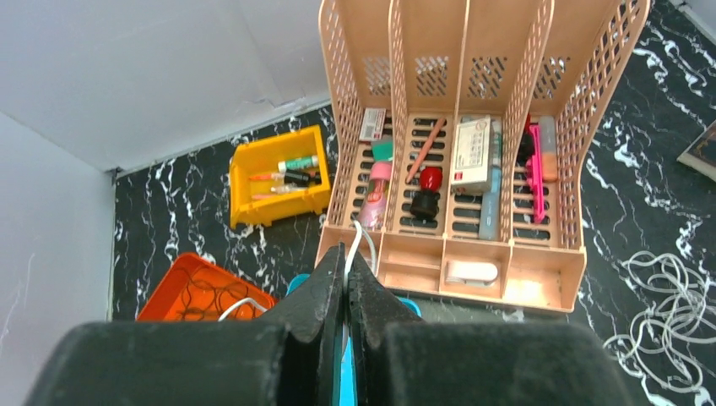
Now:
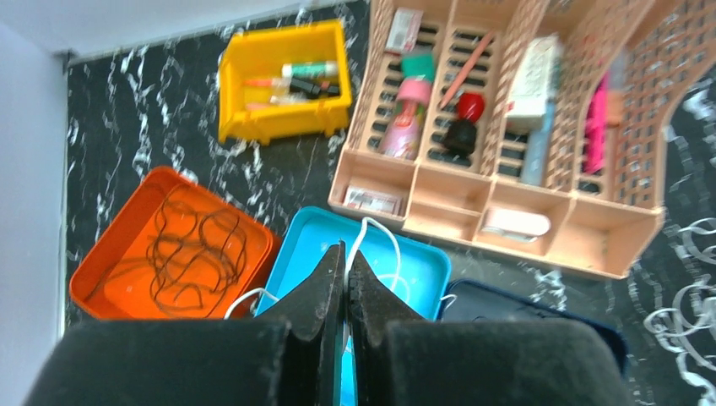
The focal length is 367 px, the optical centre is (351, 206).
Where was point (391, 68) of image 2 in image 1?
[365, 154]
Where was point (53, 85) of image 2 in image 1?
[104, 195]
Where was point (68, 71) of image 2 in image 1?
[116, 182]
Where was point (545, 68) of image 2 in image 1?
[485, 142]
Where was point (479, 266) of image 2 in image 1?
[451, 312]
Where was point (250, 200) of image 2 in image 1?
[257, 274]
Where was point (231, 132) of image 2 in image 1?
[239, 220]
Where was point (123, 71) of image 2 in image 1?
[157, 178]
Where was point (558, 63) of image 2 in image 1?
[497, 136]
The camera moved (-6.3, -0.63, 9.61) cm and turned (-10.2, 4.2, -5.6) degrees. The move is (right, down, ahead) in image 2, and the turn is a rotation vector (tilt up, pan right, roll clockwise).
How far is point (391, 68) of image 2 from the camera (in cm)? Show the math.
Match in image 1: (365, 154)
Lens distortion: small
Without the rotation = (365, 154) rotated by (10.2, -4.2, 5.6) degrees = (347, 85)
Parallax in x = 347 - 391 = -44 px
Pixels from centre = 347 - 351 = -4 px
Depth = (focal length × move right - pixels from centre × move ahead) / parallax = (367 × (-6.3) - (-4) × 9.61) / (-44) = (-2312.1 - (-38.44)) / (-44) = -2273.66 / (-44) = 51.7 cm
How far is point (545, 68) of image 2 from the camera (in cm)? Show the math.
Match in image 1: (485, 142)
Lens distortion: small
Without the rotation = (485, 142) rotated by (10.2, -4.2, 5.6) degrees = (469, 87)
Parallax in x = 469 - 545 = -76 px
Pixels from centre = 469 - 351 = 118 px
Depth = (focal length × move right - pixels from centre × move ahead) / parallax = (367 × (-6.3) - 118 × 9.61) / (-76) = (-2312.1 - 1133.98) / (-76) = -3446.08 / (-76) = 45.3 cm
